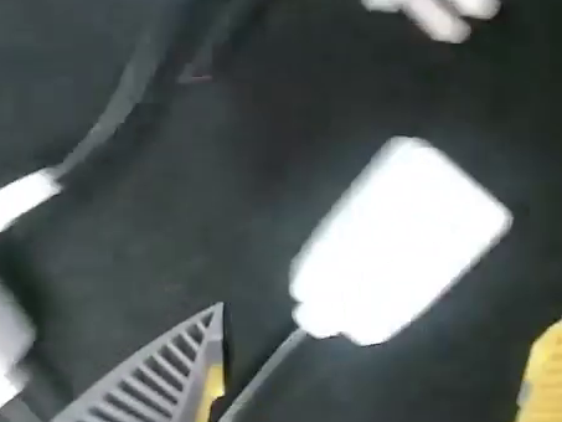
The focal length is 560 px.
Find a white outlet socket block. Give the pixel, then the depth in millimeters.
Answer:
[403,243], 159 millimeters

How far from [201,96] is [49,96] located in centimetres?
4.2

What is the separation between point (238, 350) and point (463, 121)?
3.63 inches

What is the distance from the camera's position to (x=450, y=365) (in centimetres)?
17.0

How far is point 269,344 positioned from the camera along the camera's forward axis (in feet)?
0.559

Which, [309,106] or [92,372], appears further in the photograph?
[92,372]

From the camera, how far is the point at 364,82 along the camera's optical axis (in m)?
0.152

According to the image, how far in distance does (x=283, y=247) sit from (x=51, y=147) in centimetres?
7.2

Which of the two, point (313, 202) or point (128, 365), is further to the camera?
point (313, 202)

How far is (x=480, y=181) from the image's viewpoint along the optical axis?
0.157 m

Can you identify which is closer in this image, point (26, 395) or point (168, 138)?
point (168, 138)

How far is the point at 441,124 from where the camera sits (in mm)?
154

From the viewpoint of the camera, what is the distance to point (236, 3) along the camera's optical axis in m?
0.148

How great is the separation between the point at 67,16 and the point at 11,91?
26 millimetres

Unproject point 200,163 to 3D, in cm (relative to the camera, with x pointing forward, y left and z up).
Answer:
(15.8, 2.3, 1.3)

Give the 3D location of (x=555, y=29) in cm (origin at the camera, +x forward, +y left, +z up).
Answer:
(14.8, -6.9, 4.6)

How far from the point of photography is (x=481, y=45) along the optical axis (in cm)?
14.9

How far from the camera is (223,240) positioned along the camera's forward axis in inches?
6.43
